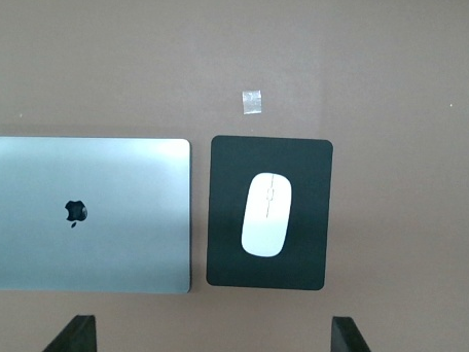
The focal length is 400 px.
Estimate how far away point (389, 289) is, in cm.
54.5
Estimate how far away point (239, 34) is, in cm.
52.6
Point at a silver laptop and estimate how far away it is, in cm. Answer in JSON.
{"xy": [73, 214], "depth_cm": 54.0}
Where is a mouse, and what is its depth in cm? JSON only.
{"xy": [269, 191], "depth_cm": 53.7}
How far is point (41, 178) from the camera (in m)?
0.537
